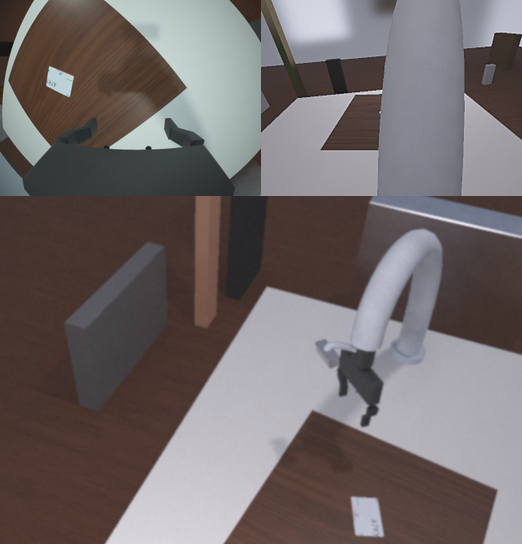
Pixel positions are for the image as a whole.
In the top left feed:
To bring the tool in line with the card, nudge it left.
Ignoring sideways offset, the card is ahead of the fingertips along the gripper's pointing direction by 0.110 m.
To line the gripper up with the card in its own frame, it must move 0.047 m up.
